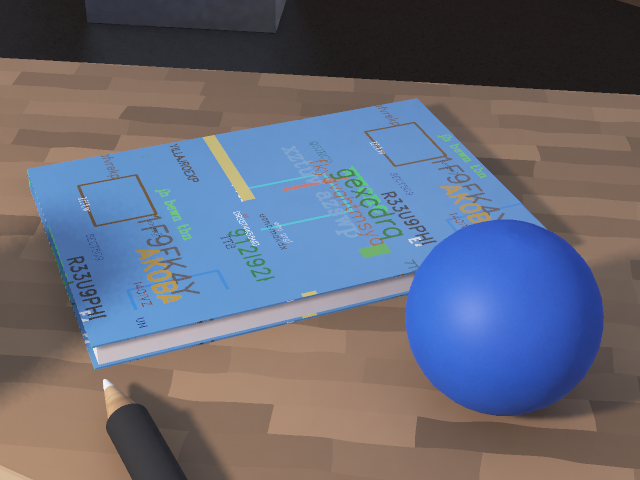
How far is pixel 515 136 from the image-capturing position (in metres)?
0.60

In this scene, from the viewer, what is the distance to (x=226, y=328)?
18.14 inches

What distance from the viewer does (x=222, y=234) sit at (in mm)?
501

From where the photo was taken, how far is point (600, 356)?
0.46 m

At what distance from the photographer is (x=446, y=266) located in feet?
1.31

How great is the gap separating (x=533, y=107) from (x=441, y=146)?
0.09m

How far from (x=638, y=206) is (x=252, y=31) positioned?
2.43m

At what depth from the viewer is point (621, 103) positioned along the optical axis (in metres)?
0.63

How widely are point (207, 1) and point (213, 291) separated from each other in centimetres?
248.6

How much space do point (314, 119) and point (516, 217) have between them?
0.13 m

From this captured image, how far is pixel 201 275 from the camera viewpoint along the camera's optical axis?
47.6 centimetres

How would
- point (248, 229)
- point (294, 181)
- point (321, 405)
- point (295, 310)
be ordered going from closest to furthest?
point (321, 405)
point (295, 310)
point (248, 229)
point (294, 181)

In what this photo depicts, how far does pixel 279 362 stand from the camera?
0.45m

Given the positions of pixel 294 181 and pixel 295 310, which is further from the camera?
pixel 294 181

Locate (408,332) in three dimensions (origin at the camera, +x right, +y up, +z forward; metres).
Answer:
(0.032, -0.034, 0.414)

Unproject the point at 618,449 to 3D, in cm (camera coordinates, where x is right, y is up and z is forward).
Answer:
(10.8, -7.6, 41.3)

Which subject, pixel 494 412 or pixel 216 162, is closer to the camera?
pixel 494 412
